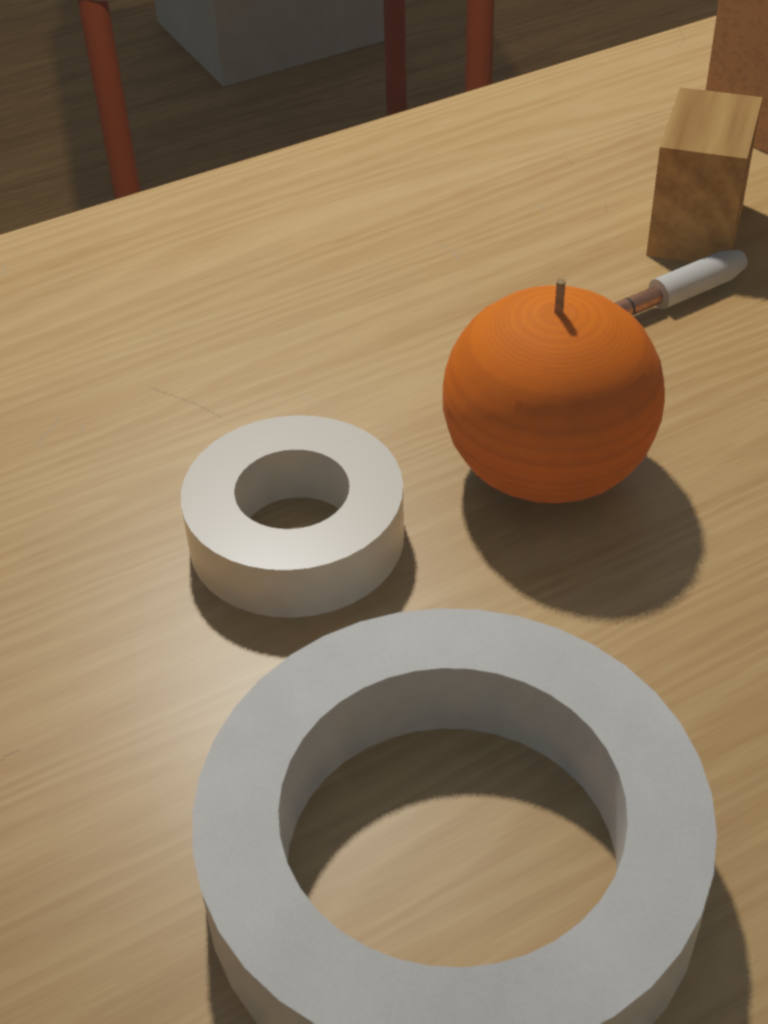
What's the spatial distance between the block at (702,174) and the plug at (686,282)?
Answer: 36 mm
I'm wondering how far point (642,735) is from point (366,669).
Answer: 66 mm
Calculate the distance from point (450,799) to point (333,995).
Answer: 70 mm
What's the camera's distance to the plug at (686,282)?
Answer: 462 mm
